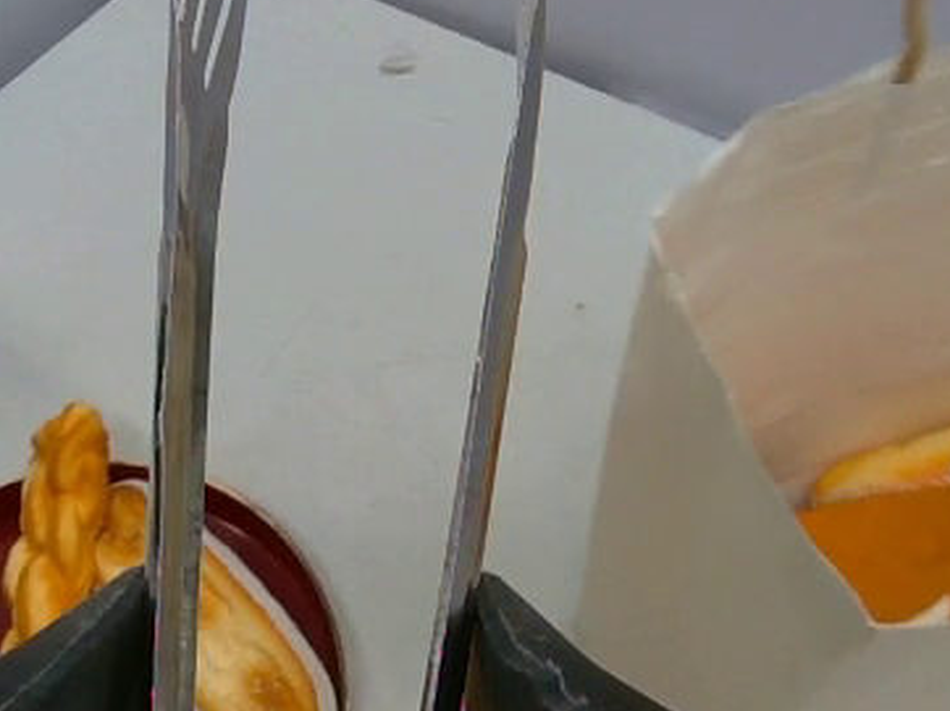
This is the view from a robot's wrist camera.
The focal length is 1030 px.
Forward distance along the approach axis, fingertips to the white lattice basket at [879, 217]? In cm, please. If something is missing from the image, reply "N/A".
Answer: N/A
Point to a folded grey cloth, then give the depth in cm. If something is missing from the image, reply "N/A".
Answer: N/A
does the bun at [946, 457] fall within 20 centimeters of gripper tips
Reply YES or NO. If something is missing from the image, reply "N/A".
Answer: NO
